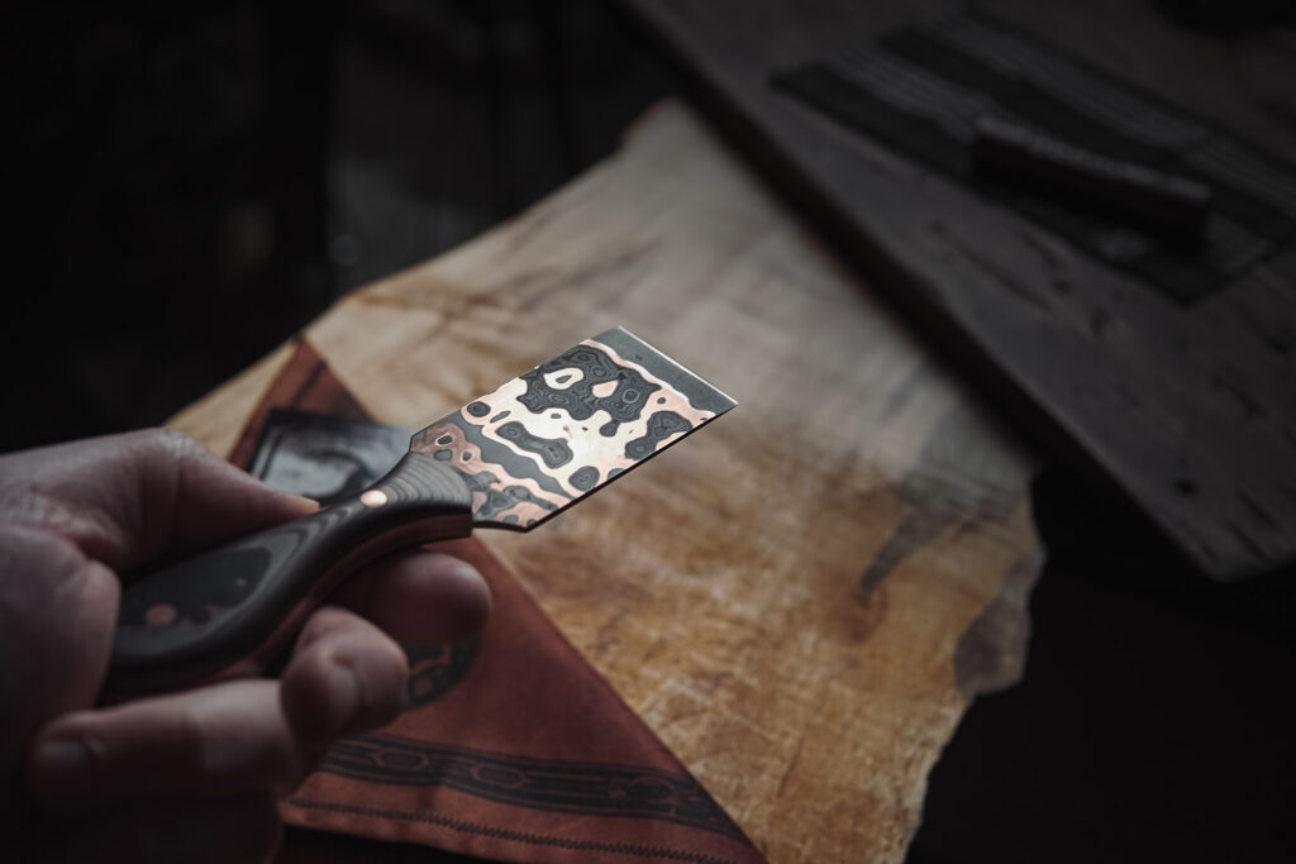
Prompt: the camera and the wooden tool handle located at (272, 582) more than 70 centimetres apart? Answer yes or no.
Response: No.

Prompt: Say which is more distant from the camera: the damascus steel blade located at (571, 426) or point (654, 688).
Response: Point (654, 688) is deeper.

Prompt: Can you see whether point (187, 592) or point (777, 486) is farther from the camera?
Response: Point (777, 486) is further away.

Prompt: Measure how far point (543, 434) and the skiving knife located at (415, 509) are from each other. (in centimeters) No need to be exact.
Response: Around 4 centimetres.

Prompt: Looking at this photo, what's the depth of the skiving knife located at (415, 509)? (in centimeters) No need to be exact.
Response: Its depth is about 29 centimetres.

Prompt: Distance of the damascus steel blade located at (571, 426) relative to the wooden tool handle located at (272, 582)? (in centimeters) No need to be exact.
Response: They're about 8 centimetres apart.

